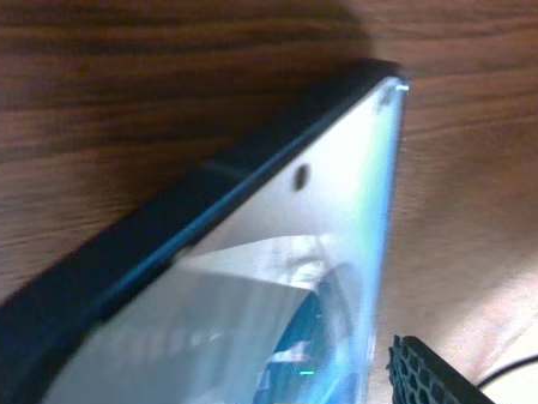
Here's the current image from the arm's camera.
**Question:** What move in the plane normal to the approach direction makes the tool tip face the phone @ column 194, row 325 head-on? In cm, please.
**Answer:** 2.1 cm left; 2.1 cm up

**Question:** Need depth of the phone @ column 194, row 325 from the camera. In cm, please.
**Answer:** 7.5 cm

